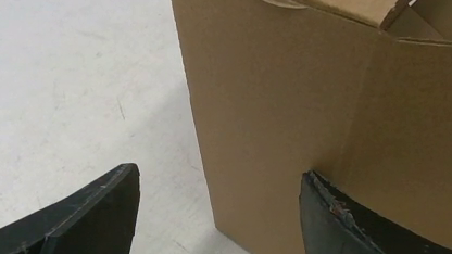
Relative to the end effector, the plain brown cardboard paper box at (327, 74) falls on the right.
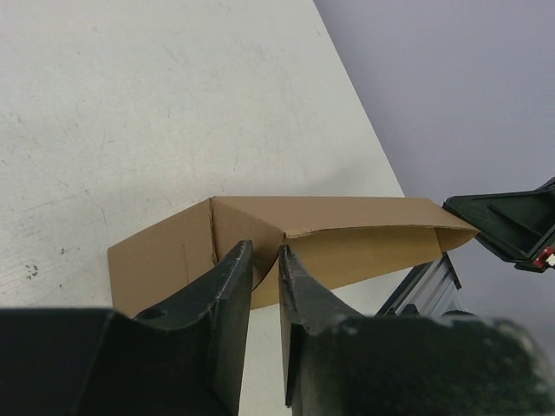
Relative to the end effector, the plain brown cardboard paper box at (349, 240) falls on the right.
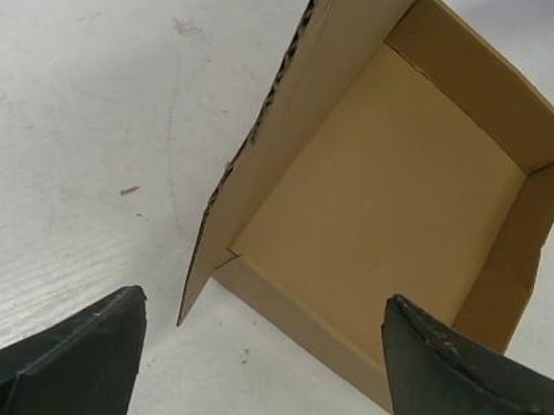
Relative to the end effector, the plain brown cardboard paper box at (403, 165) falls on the right.
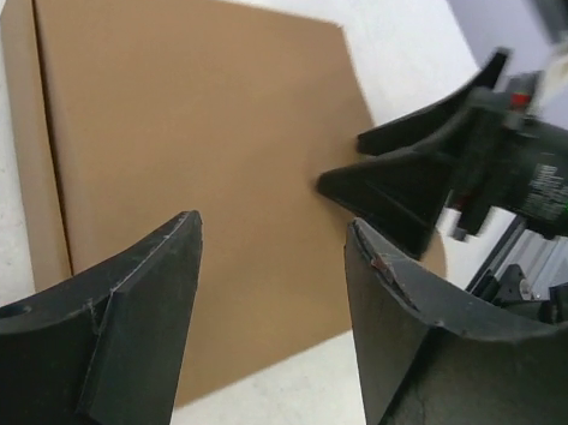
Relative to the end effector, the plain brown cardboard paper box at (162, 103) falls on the left.
